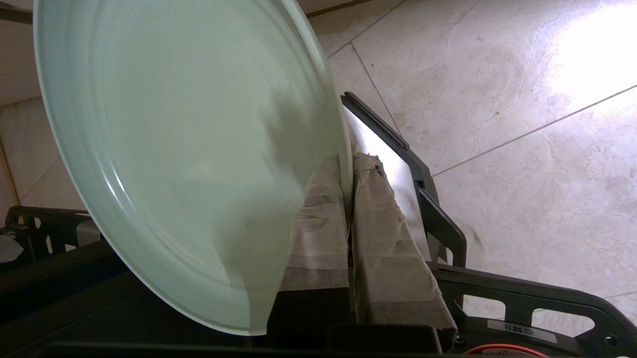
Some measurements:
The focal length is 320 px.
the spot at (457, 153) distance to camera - 0.616 metres.
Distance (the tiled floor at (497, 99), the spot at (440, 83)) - 0.105 metres.
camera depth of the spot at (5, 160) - 1.441 metres.
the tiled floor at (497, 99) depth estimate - 0.568 metres.
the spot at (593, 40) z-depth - 0.492 metres.
